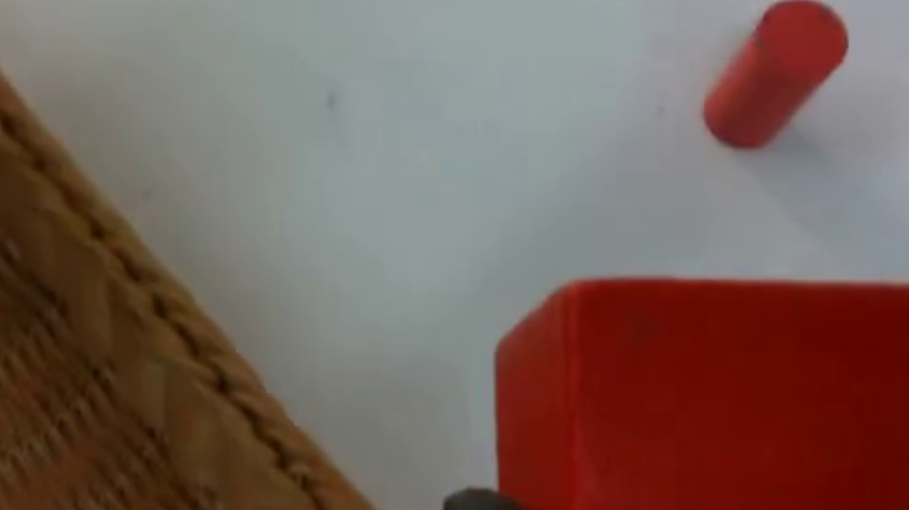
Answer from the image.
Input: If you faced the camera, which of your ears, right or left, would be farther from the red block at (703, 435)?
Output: Right
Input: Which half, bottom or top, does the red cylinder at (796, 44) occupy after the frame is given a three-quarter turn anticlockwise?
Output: Bottom
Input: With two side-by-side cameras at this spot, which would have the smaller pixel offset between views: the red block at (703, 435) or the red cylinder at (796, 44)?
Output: The red cylinder
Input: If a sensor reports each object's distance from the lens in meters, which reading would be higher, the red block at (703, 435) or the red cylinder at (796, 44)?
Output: The red cylinder
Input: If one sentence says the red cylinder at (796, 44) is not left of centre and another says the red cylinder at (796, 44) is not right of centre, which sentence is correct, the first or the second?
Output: The first
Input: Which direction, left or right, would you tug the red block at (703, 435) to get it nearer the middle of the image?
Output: Left
